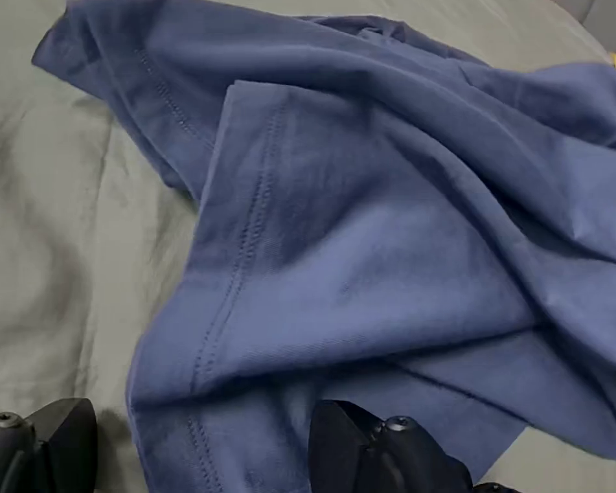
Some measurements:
Between the point at (509, 301) and the point at (18, 208), the one lying at greater depth is the point at (509, 301).
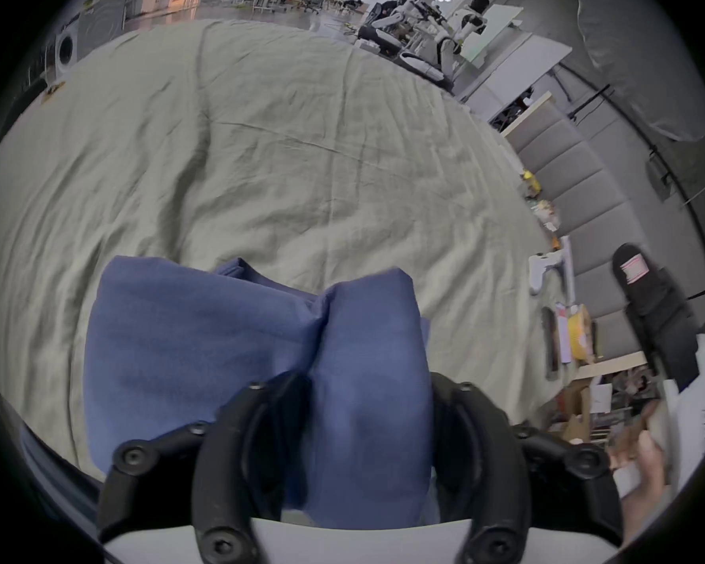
Between the point at (522, 417) and the point at (317, 281), the one lying at greater depth is the point at (522, 417).
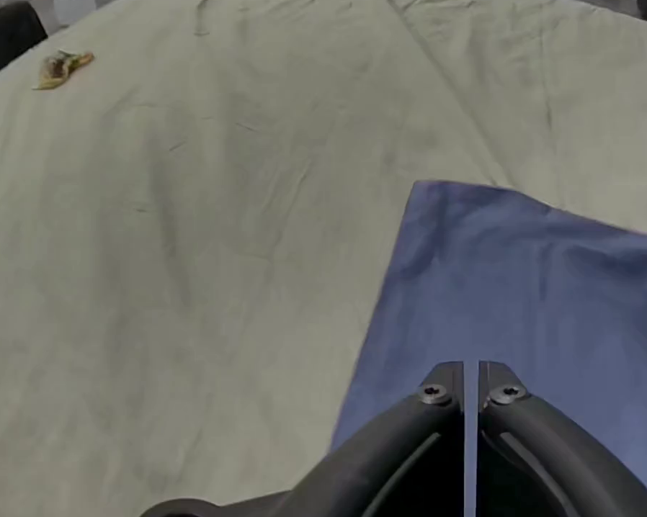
Between the point at (528, 210) and the point at (543, 451), the one lying at greater depth is the point at (528, 210).
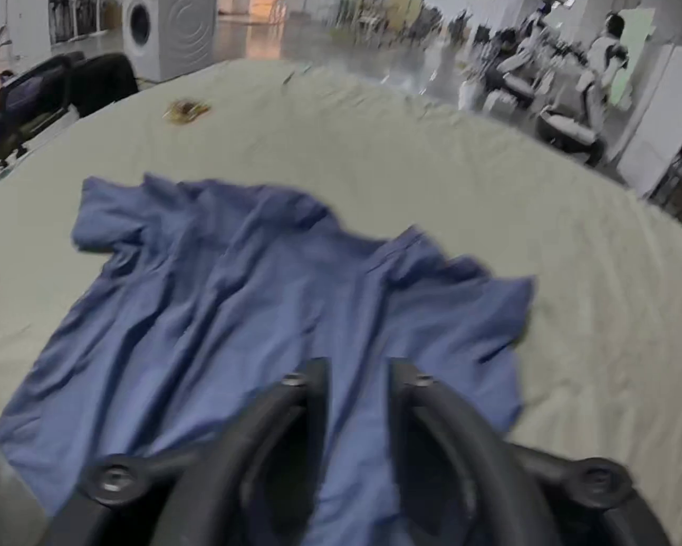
Between the point at (124, 126) and the point at (224, 55), the one lying at greater depth is the point at (224, 55).
